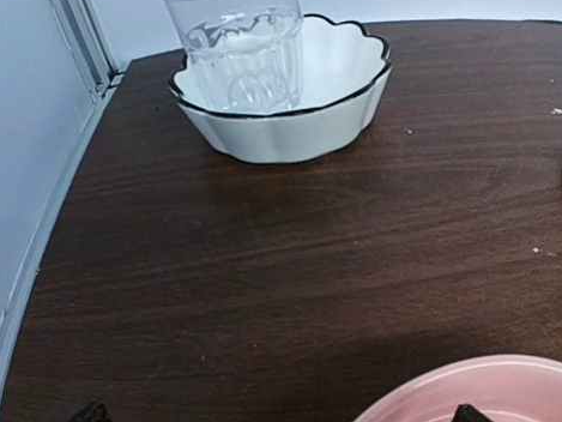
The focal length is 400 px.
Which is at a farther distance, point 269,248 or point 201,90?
point 201,90

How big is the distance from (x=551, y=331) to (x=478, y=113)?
16.4cm

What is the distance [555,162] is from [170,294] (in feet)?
0.78

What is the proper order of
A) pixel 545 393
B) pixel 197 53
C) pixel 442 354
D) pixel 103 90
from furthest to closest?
pixel 103 90 > pixel 197 53 > pixel 442 354 > pixel 545 393

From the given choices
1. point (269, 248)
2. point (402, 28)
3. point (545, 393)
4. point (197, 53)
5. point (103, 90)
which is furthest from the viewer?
point (103, 90)

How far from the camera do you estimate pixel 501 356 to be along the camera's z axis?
107mm

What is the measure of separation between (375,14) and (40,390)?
442mm

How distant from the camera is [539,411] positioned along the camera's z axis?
10.6cm

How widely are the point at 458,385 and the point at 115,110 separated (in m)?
0.33

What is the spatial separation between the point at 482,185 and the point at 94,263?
0.731ft

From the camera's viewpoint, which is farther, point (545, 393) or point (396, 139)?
point (396, 139)

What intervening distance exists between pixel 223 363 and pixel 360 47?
0.718 feet

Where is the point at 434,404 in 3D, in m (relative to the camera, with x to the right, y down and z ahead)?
(0.049, 0.061, 0.111)

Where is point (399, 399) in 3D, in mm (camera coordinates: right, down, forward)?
(35, 55, 106)

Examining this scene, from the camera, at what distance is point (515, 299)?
0.16 m

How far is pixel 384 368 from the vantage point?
0.15 m

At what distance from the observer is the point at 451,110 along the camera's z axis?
0.26m

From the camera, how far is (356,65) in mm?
266

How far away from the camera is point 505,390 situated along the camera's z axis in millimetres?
106

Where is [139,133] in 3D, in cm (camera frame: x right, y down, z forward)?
(-10.7, -5.9, 29.0)

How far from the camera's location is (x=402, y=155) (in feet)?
0.76

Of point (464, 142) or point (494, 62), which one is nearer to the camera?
point (464, 142)

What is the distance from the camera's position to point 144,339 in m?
0.17
